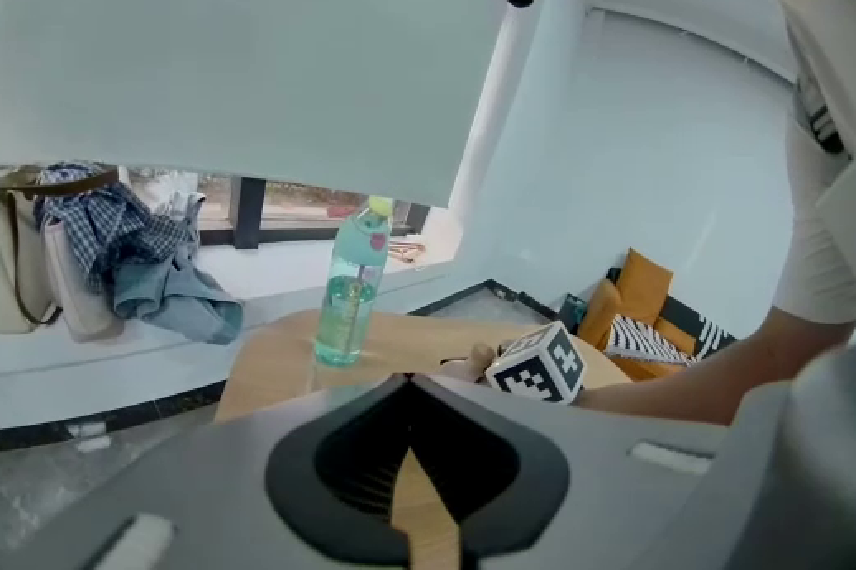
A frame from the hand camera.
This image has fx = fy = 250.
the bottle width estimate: 0.069 m.
